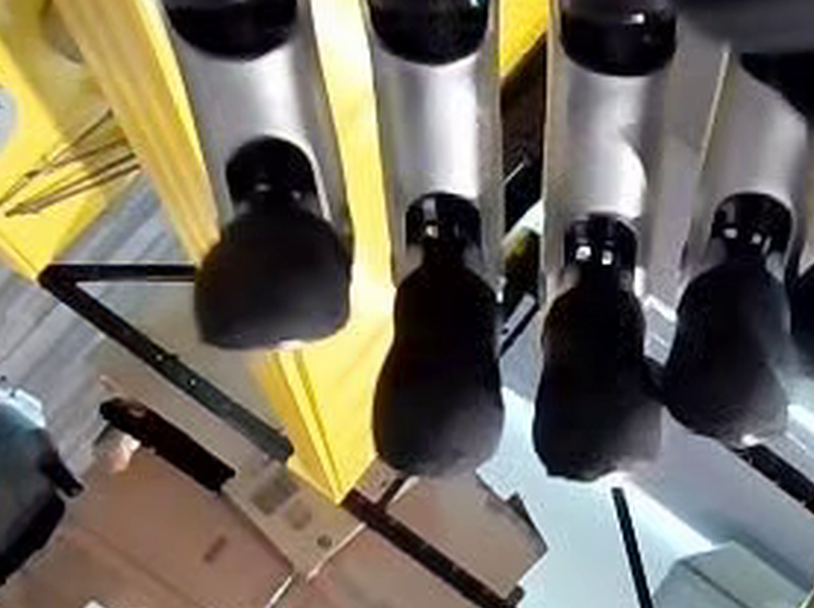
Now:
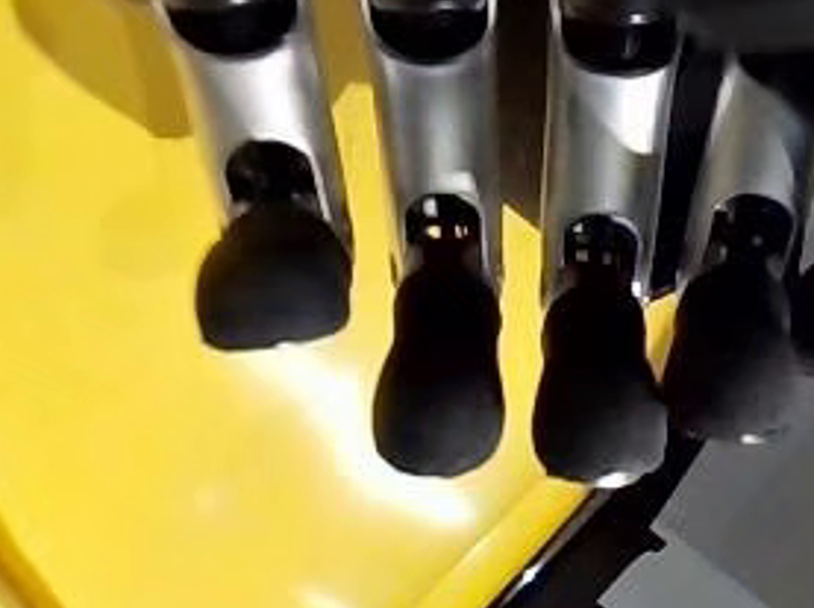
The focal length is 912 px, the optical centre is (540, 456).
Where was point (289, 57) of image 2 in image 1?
on the gripper
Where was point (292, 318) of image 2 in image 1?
on the gripper
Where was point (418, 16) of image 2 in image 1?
on the gripper
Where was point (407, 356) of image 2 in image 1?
on the gripper
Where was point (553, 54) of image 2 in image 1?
on the gripper
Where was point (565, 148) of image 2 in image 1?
on the gripper
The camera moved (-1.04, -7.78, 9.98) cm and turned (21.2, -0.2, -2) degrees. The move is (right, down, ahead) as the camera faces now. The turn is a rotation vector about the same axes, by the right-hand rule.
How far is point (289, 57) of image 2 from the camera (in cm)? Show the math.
In image 1: it moves with the camera, so can't triangulate
Estimated depth ≈ 10.2 cm
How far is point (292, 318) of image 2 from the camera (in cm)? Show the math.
In image 1: it moves with the camera, so can't triangulate
Estimated depth ≈ 10.6 cm
